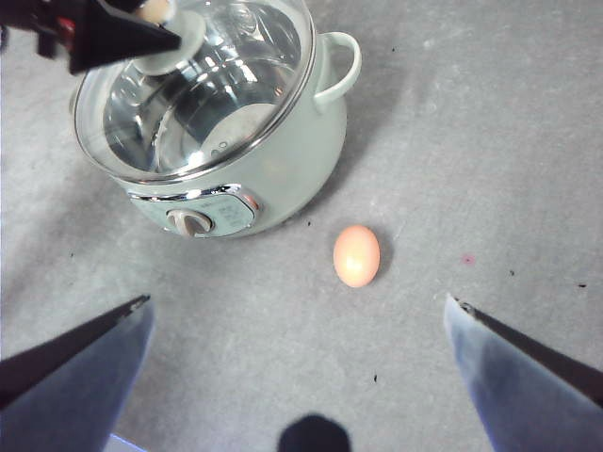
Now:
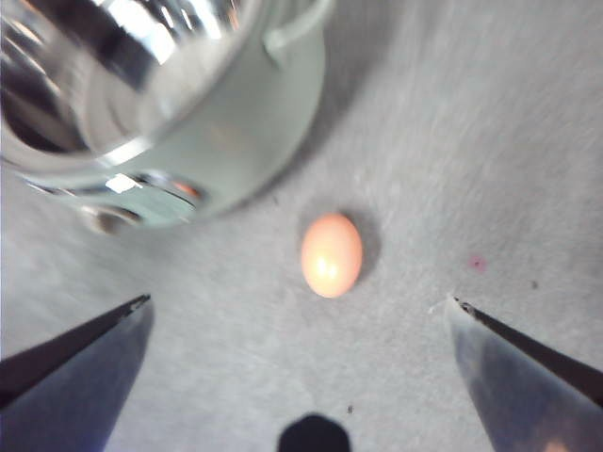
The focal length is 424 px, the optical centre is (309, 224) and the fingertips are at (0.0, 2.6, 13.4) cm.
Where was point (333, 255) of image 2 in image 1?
[358, 254]
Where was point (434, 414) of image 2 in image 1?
[443, 376]
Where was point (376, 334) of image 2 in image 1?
[393, 318]
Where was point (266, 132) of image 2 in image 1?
[309, 162]
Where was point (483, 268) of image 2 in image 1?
[473, 263]
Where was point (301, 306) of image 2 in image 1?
[332, 301]
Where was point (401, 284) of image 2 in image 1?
[411, 279]
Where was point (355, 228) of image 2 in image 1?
[374, 236]
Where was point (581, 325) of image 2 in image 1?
[550, 299]
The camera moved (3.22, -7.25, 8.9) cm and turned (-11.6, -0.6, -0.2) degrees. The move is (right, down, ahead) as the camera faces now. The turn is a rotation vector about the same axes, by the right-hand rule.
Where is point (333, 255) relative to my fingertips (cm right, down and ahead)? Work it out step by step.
Same point in image 1: (358, 254)
Lens distortion: small
Corrected for the turn = (358, 254) rotated by (11.6, 0.6, 0.2) degrees = (363, 168)
Shift in y = 168 - 255 = -87 px
Pixels from centre = 168 - 224 = -56 px
Depth = (focal length × move down - pixels from centre × move ahead) / shift = (424 × (-7.25) - (-56) × 8.9) / (-87) = (-3074 - (-498.4)) / (-87) = -2575.6 / (-87) = 29.6 cm
Right of the camera = (x - centre x) × depth / focal length = (333 - 309) × 29.6 / 424 = 1.7 cm
Down from the camera = (y - centre y) × depth / focal length = (255 - 224) × 29.6 / 424 = 2.2 cm
From the fingertips = (right, down, depth) - fingertips = (1.7, 2.2, 29.6) - (0.0, 2.6, 13.4) = (1.7, -0.4, 16.2) cm
If I closed now, would that point be between the fingertips? no
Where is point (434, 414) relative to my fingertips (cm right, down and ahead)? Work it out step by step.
Same point in image 1: (443, 376)
Lens distortion: small
Corrected for the turn = (443, 376) rotated by (11.6, 0.6, 0.2) degrees = (441, 285)
Shift in y = 285 - 414 = -129 px
Pixels from centre = 285 - 224 = 61 px
Depth = (focal length × move down - pixels from centre × move ahead) / shift = (424 × (-7.25) - 61 × 8.9) / (-129) = (-3074 - 542.9) / (-129) = -3616.9 / (-129) = 28.0 cm
Right of the camera = (x - centre x) × depth / focal length = (434 - 309) × 28.0 / 424 = 8.3 cm
Down from the camera = (y - centre y) × depth / focal length = (414 - 224) × 28.0 / 424 = 12.5 cm
From the fingertips = (right, down, depth) - fingertips = (8.3, 12.5, 28.0) - (0.0, 2.6, 13.4) = (8.3, 9.9, 14.6) cm
If I closed now, would that point be between the fingertips? no
